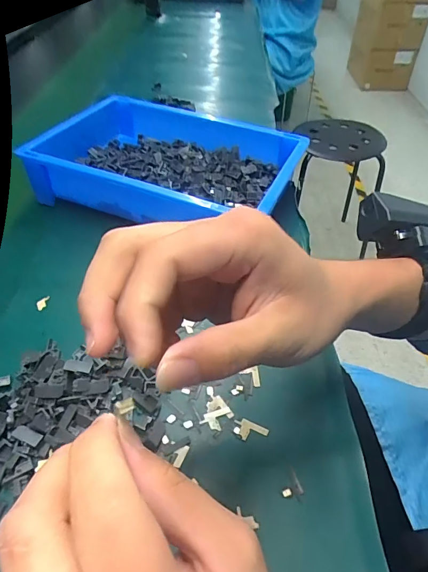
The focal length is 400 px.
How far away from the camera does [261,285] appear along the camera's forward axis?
187 millimetres

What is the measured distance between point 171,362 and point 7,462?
0.20m

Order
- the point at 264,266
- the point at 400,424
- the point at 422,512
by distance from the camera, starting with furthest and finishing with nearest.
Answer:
the point at 400,424, the point at 422,512, the point at 264,266

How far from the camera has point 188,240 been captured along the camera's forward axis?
6.48 inches

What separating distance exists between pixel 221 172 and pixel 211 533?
1.437 feet

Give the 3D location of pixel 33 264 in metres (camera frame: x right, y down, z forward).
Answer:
(-0.200, -0.023, 0.439)

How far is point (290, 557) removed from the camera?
254 millimetres

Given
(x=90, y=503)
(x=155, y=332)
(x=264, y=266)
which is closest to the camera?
(x=90, y=503)

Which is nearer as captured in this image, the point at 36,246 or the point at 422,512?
the point at 422,512

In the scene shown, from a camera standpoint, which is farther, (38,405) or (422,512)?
(422,512)

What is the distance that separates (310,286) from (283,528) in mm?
175

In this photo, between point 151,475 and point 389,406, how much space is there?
15.29 inches

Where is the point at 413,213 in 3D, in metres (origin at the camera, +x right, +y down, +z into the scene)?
(0.143, -0.052, 0.283)

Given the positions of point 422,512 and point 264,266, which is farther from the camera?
point 422,512

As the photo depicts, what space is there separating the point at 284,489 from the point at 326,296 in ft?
0.53

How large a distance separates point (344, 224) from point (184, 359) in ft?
5.13

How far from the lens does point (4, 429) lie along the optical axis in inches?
11.56

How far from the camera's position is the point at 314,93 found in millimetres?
2331

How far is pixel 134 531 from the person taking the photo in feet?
0.36

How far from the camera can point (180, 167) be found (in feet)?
1.68

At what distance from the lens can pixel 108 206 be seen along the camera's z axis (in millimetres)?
469

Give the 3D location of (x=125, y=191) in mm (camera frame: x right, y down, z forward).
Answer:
(-96, -103, 432)

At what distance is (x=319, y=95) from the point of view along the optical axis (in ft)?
7.77
